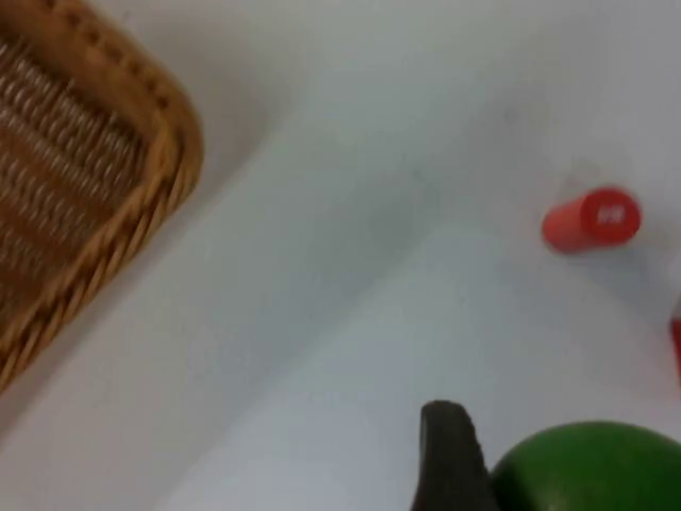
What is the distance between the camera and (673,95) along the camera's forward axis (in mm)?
380

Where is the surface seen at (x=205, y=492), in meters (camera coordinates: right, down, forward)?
(-0.074, 0.121, 0.361)

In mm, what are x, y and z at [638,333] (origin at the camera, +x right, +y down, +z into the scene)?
(168, 34, 367)

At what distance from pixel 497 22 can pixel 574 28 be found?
0.045m

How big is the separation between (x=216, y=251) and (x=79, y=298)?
0.082m

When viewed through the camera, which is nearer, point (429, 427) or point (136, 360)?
point (429, 427)

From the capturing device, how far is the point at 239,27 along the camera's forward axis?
1.269 feet

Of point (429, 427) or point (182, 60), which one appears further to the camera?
point (182, 60)

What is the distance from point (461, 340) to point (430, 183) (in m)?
0.092

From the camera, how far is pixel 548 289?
1.213 feet

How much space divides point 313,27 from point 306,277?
14.9cm

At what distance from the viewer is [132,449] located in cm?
36.4

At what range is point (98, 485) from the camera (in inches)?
14.28

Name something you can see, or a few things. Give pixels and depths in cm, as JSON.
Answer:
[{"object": "ball", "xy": [584, 468], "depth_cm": 10.6}, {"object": "red cylinder", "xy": [593, 220], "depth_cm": 31.5}]

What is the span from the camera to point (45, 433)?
14.41 inches

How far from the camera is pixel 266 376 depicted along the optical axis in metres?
0.366

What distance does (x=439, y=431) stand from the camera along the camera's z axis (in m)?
0.104
